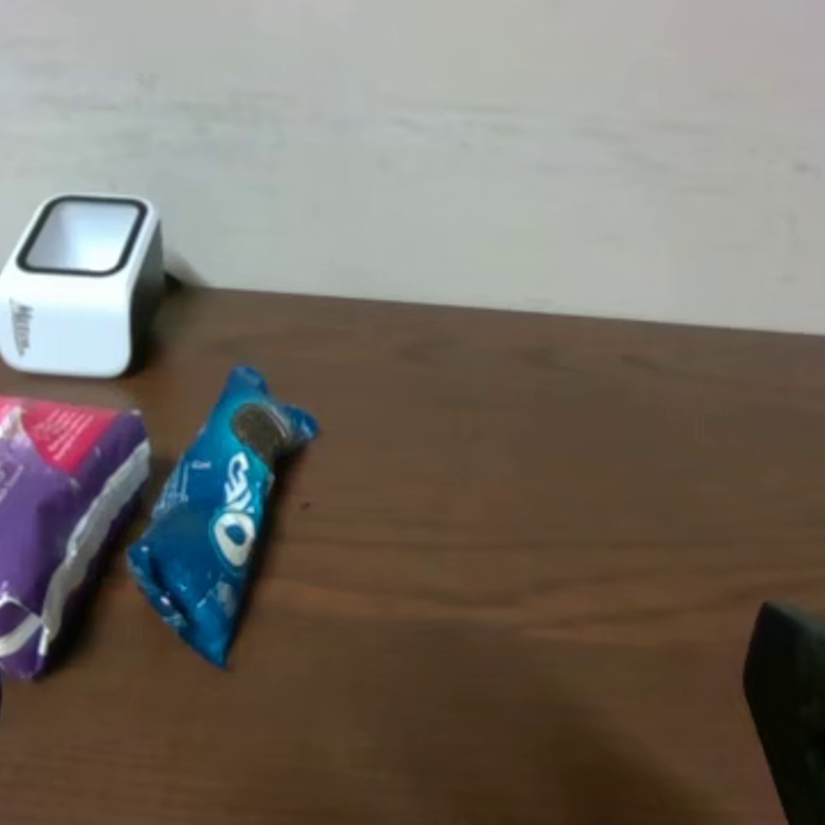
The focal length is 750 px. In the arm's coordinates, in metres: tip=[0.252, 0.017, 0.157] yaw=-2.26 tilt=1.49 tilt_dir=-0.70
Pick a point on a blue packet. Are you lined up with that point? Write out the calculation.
Blue packet: pixel (193, 553)
Going straight down, the gripper lands: below the picture
Error right in the picture ≈ -0.063 m
Error up in the picture ≈ 0.169 m
Picture right, in the arm's axes = (cos(yaw), sin(yaw)) = (cos(-2.26), sin(-2.26)) = (-0.636, -0.772)
Picture up, in the arm's axes = (-sin(yaw), cos(yaw)) = (0.772, -0.636)
Move = error right × picture right + error up × picture up = -0.063 × (-0.636, -0.772) + 0.169 × (0.772, -0.636) = (0.171, -0.059) m
New position = tip + move = (0.252, 0.017) + (0.171, -0.059) = (0.423, -0.042) m
Distance to move = √(0.171² + (-0.059)²) = 0.181 m
Lined up (within 0.02 m)? 0.181 ≥ 0.02, so no
